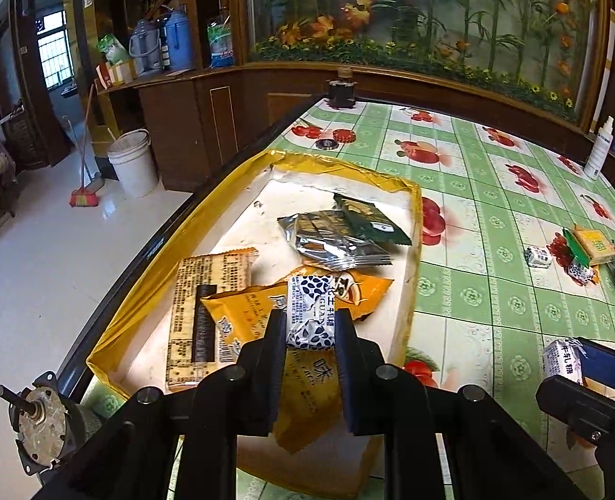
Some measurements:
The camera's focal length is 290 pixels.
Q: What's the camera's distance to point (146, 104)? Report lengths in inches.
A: 50.2 inches
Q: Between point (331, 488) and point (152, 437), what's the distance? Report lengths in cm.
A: 11.1 centimetres
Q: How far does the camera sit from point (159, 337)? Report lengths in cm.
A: 20.0 centimetres
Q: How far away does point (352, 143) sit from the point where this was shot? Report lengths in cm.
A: 44.0 centimetres
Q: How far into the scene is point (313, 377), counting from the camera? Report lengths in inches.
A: 5.8 inches
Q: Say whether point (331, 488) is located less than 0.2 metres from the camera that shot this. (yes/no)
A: yes
